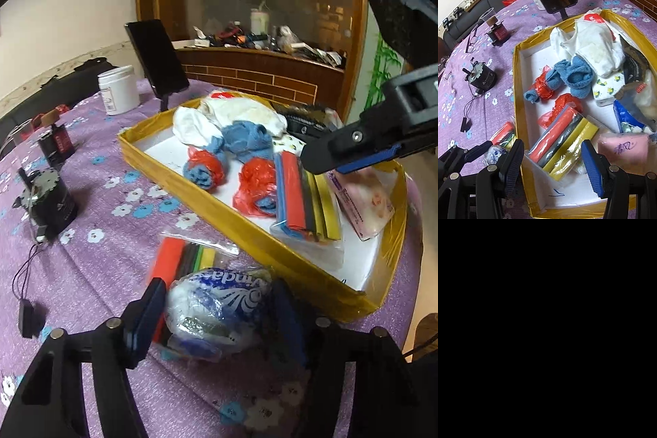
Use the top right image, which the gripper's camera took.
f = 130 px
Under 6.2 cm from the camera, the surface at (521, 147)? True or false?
False
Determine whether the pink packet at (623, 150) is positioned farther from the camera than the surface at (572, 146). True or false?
False
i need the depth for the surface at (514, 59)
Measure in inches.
Estimated at 9.7 in.
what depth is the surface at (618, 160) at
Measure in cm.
Approximately 11.4 cm.
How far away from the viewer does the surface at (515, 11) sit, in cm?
That's 46.2 cm.
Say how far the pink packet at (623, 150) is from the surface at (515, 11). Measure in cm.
They're about 62.3 cm apart.
